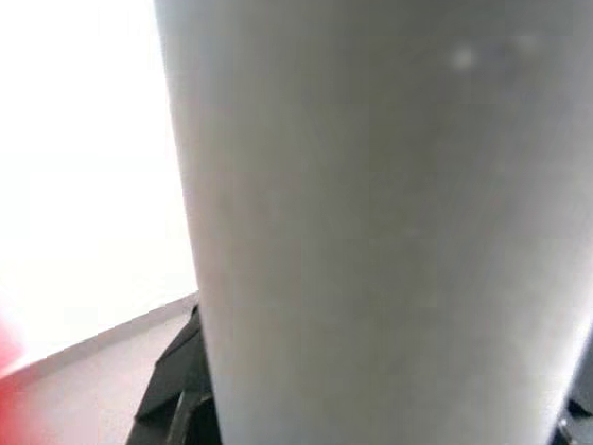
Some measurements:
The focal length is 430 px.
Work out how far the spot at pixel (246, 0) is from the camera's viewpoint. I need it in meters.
0.035 meters
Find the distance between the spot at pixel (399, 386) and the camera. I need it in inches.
2.0 inches
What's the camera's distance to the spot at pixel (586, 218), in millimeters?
43 millimeters
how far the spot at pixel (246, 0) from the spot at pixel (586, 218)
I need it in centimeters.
3.9 centimeters
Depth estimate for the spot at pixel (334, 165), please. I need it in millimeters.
39 millimeters
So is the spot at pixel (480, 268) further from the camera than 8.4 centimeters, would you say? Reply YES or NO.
NO
